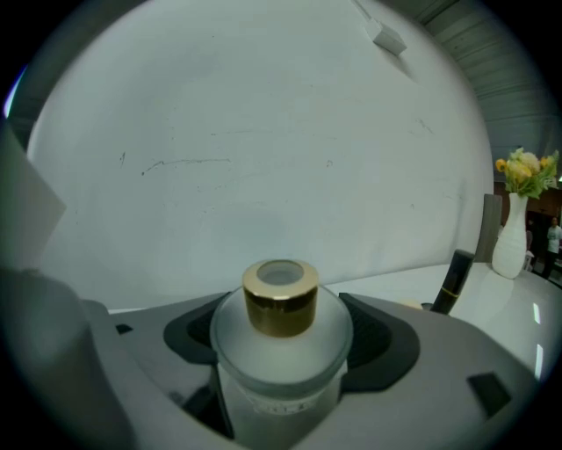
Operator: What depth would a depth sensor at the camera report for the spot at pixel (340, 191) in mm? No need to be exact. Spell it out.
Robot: one hundred seventy-one millimetres
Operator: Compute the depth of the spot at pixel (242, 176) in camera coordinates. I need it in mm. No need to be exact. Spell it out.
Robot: one hundred fifty-two millimetres
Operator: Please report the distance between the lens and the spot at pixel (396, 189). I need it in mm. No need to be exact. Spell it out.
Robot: one hundred eighty-two millimetres
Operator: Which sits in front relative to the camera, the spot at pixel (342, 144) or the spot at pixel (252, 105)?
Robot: the spot at pixel (252, 105)
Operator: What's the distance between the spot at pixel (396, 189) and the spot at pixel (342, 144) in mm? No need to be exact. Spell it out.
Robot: one hundred twenty-seven millimetres
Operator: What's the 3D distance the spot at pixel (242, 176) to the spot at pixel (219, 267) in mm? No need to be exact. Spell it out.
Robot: one hundred twenty-seven millimetres
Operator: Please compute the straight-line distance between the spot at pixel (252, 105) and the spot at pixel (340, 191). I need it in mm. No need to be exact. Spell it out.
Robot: one hundred sixty-three millimetres
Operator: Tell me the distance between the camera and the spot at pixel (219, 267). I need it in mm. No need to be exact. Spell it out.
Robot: one hundred seventy-two millimetres
